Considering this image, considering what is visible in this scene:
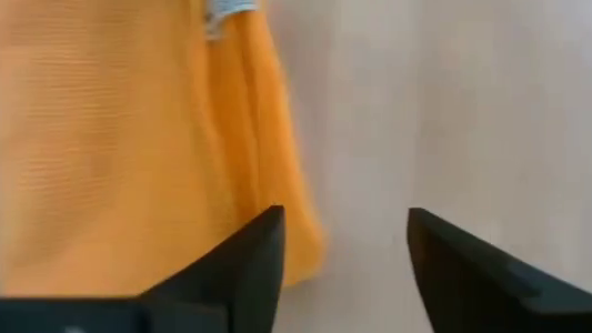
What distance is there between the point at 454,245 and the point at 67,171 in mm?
129

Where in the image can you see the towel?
(290, 242)

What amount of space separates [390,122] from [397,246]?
0.193ft

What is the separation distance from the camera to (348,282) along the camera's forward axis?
6.17 inches

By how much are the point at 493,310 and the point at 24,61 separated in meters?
0.163

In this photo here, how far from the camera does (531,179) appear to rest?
0.599 feet

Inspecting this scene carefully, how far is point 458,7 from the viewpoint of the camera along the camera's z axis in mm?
192

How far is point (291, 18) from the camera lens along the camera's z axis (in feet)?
0.566

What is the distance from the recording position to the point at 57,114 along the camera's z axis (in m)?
0.133

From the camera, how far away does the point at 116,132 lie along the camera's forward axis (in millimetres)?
138

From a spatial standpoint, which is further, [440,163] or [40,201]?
[440,163]

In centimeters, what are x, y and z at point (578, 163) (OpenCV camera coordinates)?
(15.6, -0.1, 19.0)

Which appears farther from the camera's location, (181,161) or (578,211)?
(578,211)

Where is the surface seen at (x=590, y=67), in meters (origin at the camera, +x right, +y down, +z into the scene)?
(0.175, -0.059, 0.202)

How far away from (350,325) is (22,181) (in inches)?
5.38

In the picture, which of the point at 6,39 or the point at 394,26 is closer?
the point at 6,39

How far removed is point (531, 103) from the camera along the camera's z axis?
0.190 metres

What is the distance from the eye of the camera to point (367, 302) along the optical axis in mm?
157
